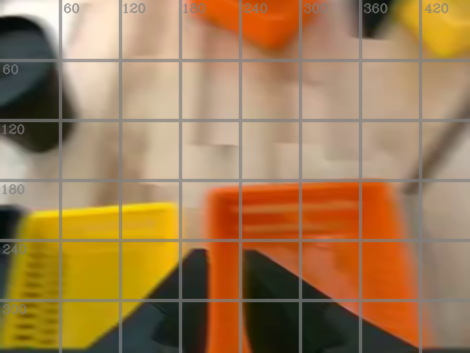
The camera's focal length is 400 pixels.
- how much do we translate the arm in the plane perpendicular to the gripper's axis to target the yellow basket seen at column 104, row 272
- 7.6 centimetres to the left; 10.6 centimetres down.
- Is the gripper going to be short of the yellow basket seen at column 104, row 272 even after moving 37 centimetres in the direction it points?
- No.
